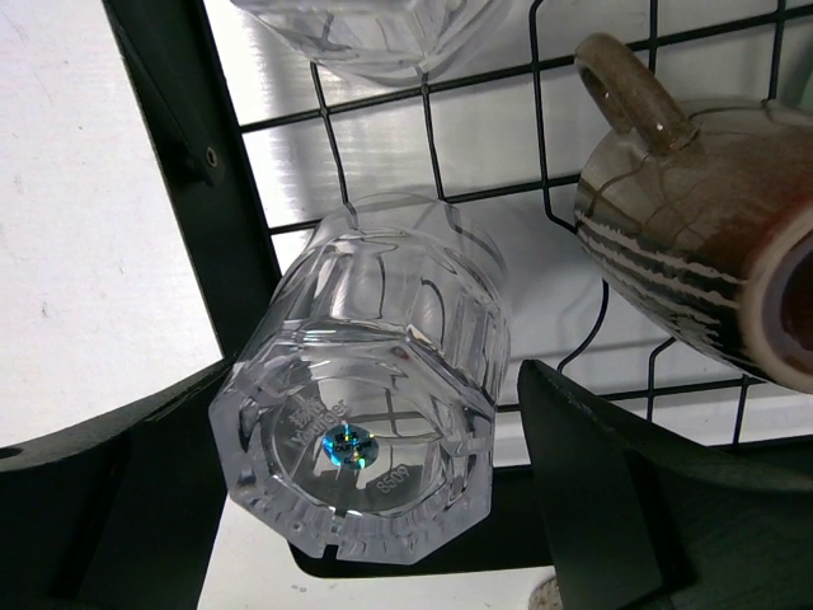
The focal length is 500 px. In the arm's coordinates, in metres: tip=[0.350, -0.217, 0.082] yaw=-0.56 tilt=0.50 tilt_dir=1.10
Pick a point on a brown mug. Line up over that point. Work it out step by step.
Brown mug: pixel (695, 191)
Spot straight below the gripper: (384, 367)
Error right in the picture ≈ 0.070 m
Error up in the picture ≈ 0.057 m
Picture right, in the arm's axes = (cos(yaw), sin(yaw)) = (cos(-0.56), sin(-0.56)) = (0.847, -0.531)
Picture up, in the arm's axes = (-sin(yaw), cos(yaw)) = (0.531, 0.847)
Move = error right × picture right + error up × picture up = 0.070 × (0.847, -0.531) + 0.057 × (0.531, 0.847) = (0.090, 0.011) m
Goal = tip + move = (0.350, -0.217) + (0.090, 0.011) = (0.440, -0.206) m
Distance to move = √(0.090² + 0.011²) = 0.091 m
Already lined up (within 0.02 m)? 0.091 ≥ 0.02, so no
